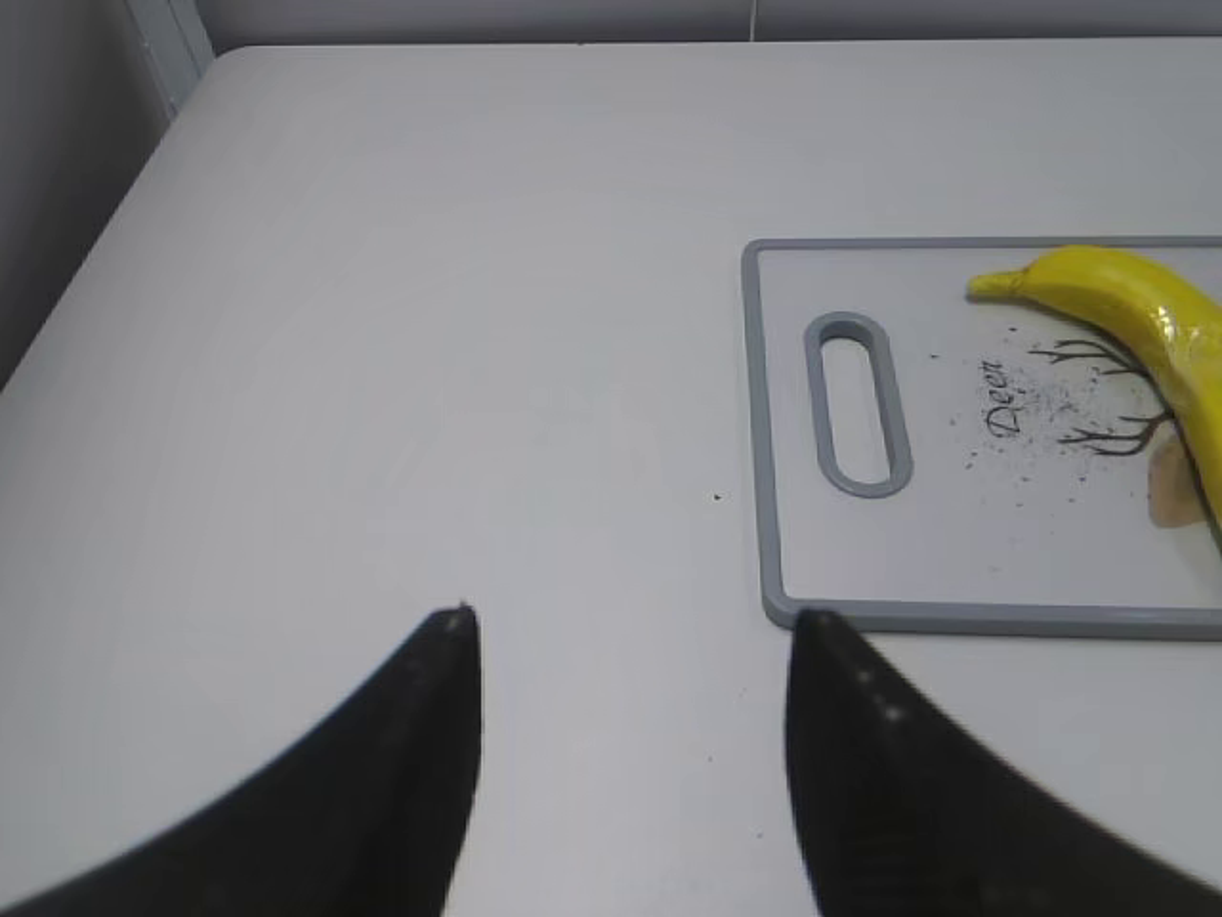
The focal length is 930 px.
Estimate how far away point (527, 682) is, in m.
0.357
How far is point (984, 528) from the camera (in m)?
0.386
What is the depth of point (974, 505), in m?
0.393
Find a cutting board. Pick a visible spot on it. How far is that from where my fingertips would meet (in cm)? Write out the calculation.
Where the fingertips would meet: pixel (634, 683), depth: about 12.0 cm
Cutting board: pixel (948, 488), depth: about 39.9 cm
Forward = object depth - fingertip depth = 39.9 - 12.0 = 27.9 cm
Right of the fingertips: about 13.8 cm
Down from the fingertips: about -0.8 cm
Total distance = sqrt(forward^2 + right^2 + down^2) = sqrt(27.9^2 + 13.8^2 + (-0.8)^2) = 31.1 cm
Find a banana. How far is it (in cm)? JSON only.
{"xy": [1117, 291], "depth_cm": 43.2}
